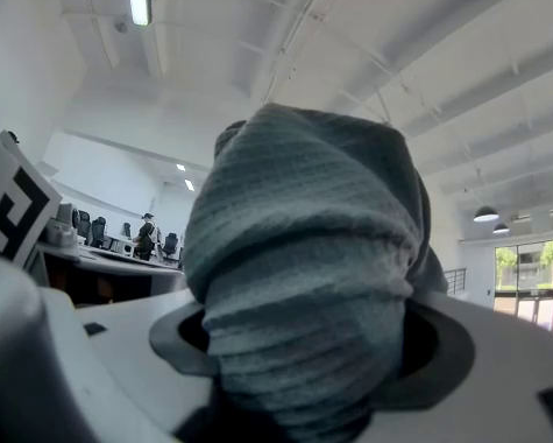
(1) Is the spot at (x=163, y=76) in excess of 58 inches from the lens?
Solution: Yes.
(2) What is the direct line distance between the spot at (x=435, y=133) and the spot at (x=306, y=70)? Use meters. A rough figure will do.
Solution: ~2.72 meters
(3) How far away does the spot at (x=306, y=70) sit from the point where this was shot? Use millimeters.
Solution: Around 1771 millimeters.
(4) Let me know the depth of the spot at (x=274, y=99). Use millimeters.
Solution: The camera is 2137 millimeters from the spot at (x=274, y=99).
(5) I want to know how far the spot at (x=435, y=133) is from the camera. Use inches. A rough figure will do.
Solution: About 87 inches.
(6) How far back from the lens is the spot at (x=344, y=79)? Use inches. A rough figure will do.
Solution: It's 71 inches away.
